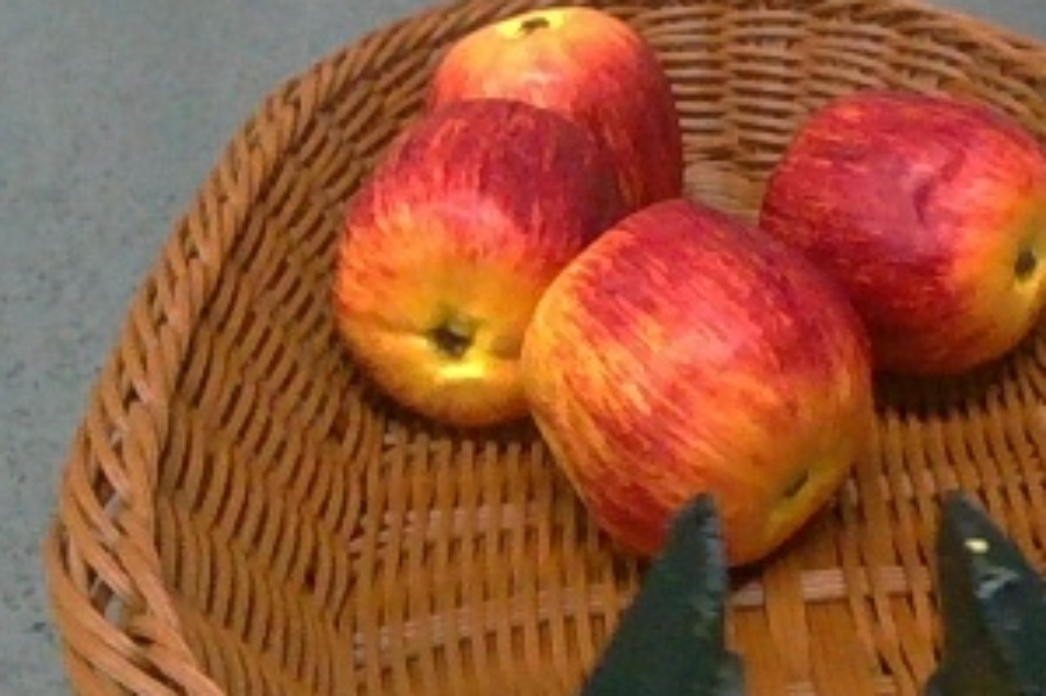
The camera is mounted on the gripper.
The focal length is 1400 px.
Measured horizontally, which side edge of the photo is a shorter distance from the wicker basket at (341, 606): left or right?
left

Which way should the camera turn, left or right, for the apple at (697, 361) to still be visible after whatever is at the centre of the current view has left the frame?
right

